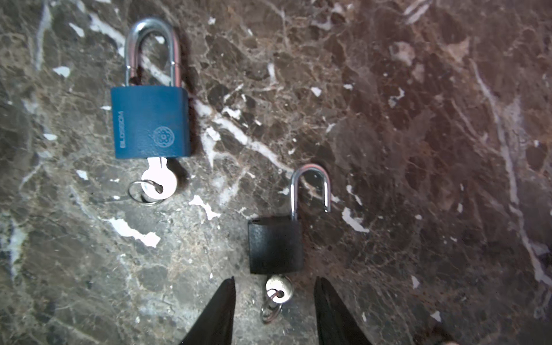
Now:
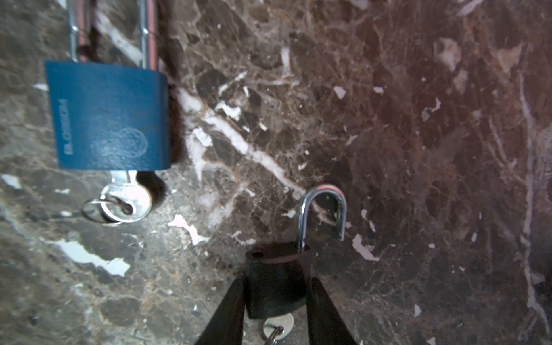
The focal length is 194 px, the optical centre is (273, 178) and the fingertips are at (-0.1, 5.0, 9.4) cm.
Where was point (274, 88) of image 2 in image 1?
[265, 93]
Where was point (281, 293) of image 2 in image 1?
[276, 253]
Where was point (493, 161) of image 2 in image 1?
[464, 136]
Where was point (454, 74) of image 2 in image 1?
[412, 68]
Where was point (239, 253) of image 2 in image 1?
[244, 226]
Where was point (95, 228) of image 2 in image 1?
[136, 208]
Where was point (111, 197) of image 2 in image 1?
[148, 180]
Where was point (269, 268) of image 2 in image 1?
[264, 232]
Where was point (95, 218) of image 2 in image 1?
[137, 199]
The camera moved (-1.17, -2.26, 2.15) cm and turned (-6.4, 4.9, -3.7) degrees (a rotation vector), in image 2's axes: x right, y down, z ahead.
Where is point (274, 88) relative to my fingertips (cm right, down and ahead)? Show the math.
Match in image 1: (265, 93)
Lens distortion: small
Without the rotation = (265, 93) rotated by (6.4, -4.9, 3.7) degrees = (254, 64)
Disparity in y = 64 − 88 = -24 px
Pixels from centre = 64 − 178 = -114 px
Depth = (focal length × move down − pixels from centre × move ahead) / disparity = (194 × (-2.26) − (-114) × 2.15) / (-24) = (-438.44 − (-245.1)) / (-24) = -193.34 / (-24) = 8.1 cm
Right of the camera ≈ 0.1 cm
Down from the camera ≈ -3.5 cm
From the fingertips = (right, down, depth) − fingertips = (0.1, -3.5, 8.1) − (-0.1, 5.0, 9.4) = (0.2, -8.5, -1.3) cm
Is that point where the fingertips would close? no
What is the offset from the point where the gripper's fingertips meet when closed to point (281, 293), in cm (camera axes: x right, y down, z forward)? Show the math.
Match in image 1: (276, 253)
Lens distortion: small
Without the rotation = (276, 253) rotated by (6.4, -4.9, 3.7) degrees = (256, 229)
Disparity in y = 229 − 293 = -64 px
Pixels from centre = 229 − 178 = 51 px
Depth = (focal length × move down − pixels from centre × move ahead) / disparity = (194 × (-2.26) − 51 × 2.15) / (-64) = (-438.44 − 109.65) / (-64) = -548.09 / (-64) = 8.6 cm
Right of the camera ≈ 0.4 cm
Down from the camera ≈ 4.7 cm
From the fingertips = (right, down, depth) − fingertips = (0.4, 4.7, 8.6) − (-0.1, 5.0, 9.4) = (0.5, -0.3, -0.8) cm
Is that point where the fingertips would close? yes
